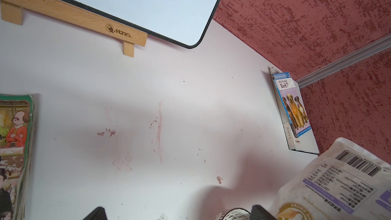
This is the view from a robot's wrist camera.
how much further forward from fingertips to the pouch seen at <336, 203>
It's 60 mm.
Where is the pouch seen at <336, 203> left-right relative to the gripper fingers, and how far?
That's 190 mm right.
